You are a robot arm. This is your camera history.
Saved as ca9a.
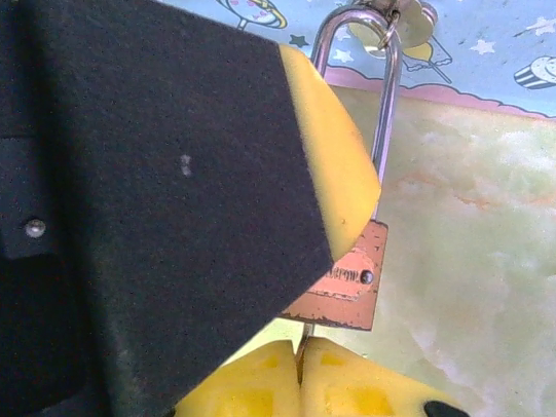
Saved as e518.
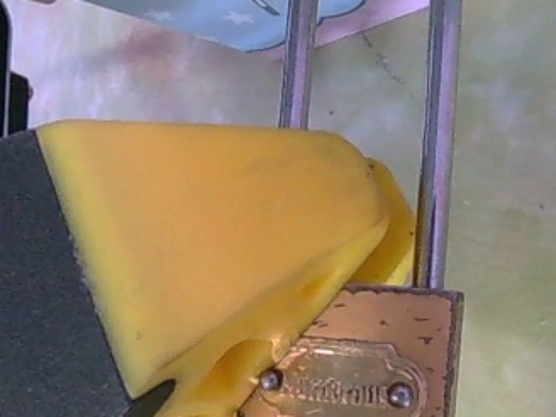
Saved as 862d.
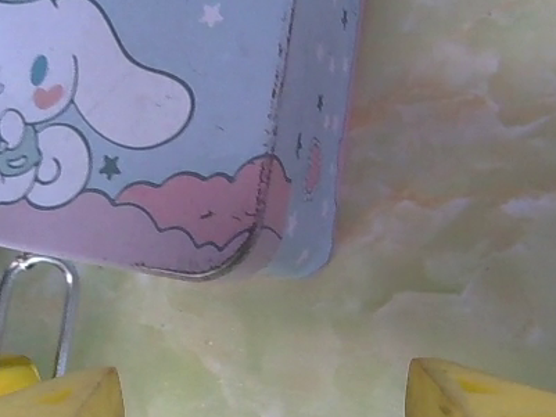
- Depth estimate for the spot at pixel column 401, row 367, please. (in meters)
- 0.167 metres, roughly.
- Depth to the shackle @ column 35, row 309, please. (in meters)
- Roughly 0.214 metres from the viewpoint.
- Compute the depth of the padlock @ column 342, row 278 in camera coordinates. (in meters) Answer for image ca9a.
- Looks like 0.087 metres.
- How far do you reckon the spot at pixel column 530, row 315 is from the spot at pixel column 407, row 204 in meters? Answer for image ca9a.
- That's roughly 0.054 metres.
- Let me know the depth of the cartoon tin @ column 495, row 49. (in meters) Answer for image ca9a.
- Estimated at 0.109 metres.
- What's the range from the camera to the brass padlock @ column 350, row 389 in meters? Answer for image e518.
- The depth is 0.083 metres.
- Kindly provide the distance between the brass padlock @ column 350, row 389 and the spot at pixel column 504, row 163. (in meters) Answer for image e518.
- Estimated: 0.058 metres.
